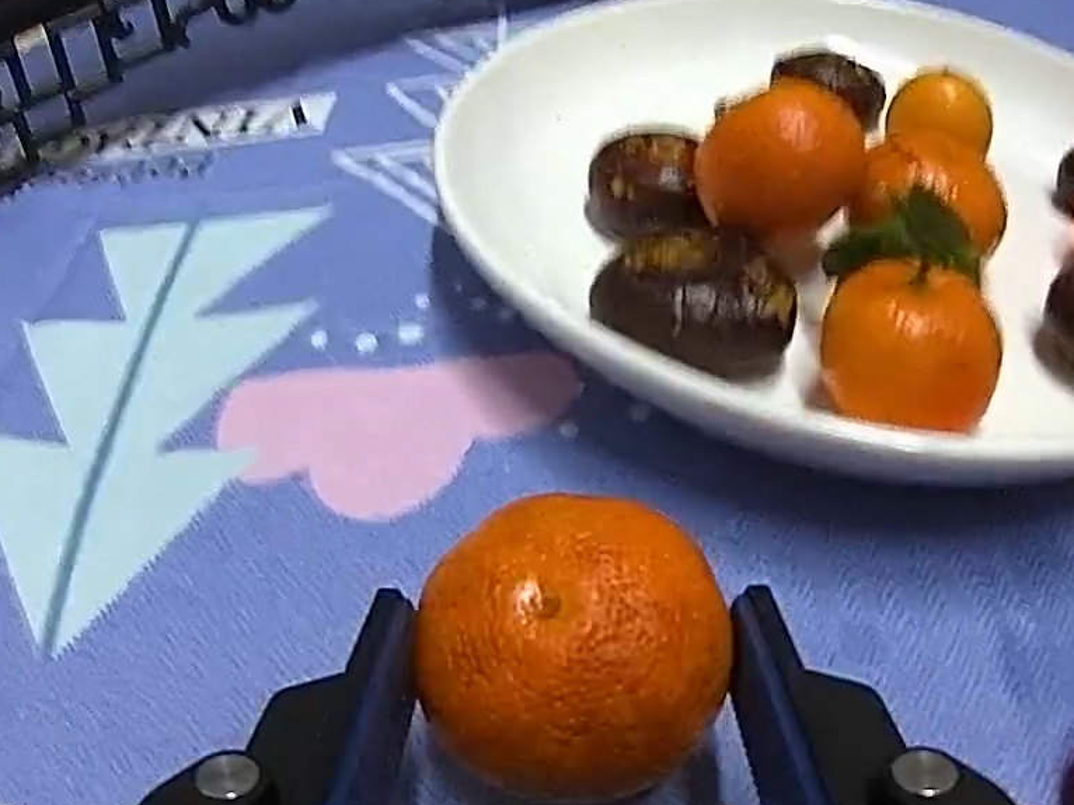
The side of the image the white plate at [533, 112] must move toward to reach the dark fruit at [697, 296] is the right.
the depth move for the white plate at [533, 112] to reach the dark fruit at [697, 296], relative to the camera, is closer
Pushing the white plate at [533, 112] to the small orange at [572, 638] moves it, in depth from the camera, closer
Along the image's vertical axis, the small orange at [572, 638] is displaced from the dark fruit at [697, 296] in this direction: down.
